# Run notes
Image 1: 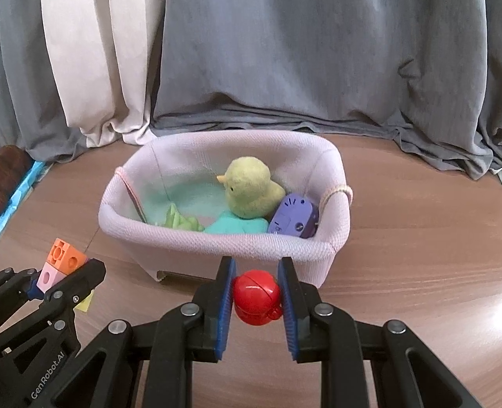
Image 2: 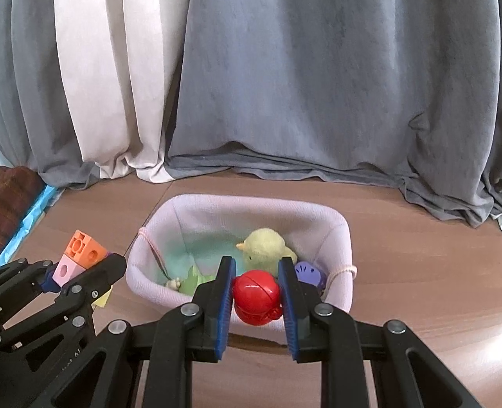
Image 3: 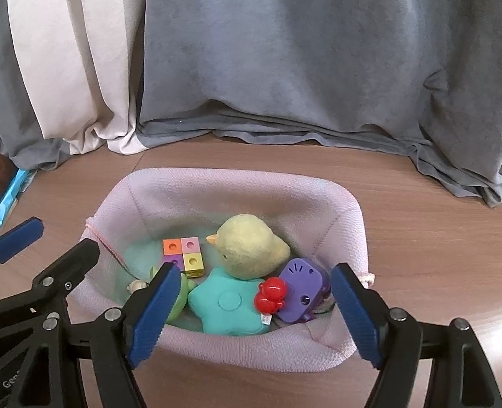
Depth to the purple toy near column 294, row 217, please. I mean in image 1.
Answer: roughly 0.236 m
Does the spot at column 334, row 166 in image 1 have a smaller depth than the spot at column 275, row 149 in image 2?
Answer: yep
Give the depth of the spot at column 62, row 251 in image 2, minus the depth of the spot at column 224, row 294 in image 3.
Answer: 0.185 m
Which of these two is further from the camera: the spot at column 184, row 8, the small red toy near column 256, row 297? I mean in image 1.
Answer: the spot at column 184, row 8
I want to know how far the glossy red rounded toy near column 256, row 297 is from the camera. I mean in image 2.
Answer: roughly 0.092 m
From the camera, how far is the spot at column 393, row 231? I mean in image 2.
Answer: roughly 0.377 m
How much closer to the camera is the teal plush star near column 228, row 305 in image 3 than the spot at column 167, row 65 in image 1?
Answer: 0.167 m
